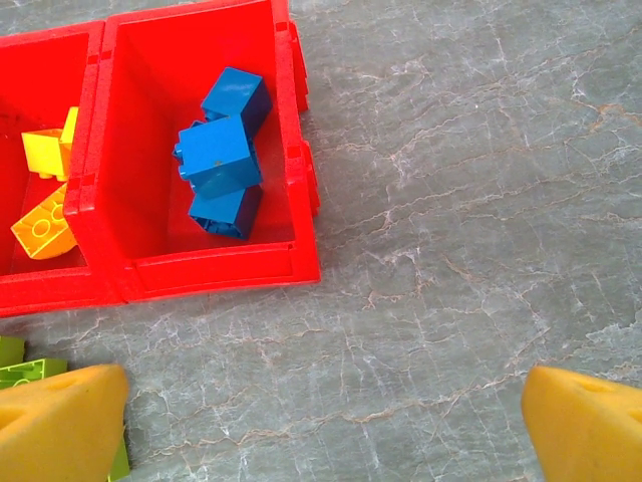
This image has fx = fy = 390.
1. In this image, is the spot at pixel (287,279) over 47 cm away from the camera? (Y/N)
N
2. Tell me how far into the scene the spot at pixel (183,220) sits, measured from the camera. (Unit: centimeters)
About 28.2 cm
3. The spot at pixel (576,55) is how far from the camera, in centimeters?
About 29.5 cm
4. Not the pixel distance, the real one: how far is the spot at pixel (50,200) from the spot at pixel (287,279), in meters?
About 0.186 m
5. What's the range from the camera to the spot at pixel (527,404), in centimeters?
About 9.2 cm
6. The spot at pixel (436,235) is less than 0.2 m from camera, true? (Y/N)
N
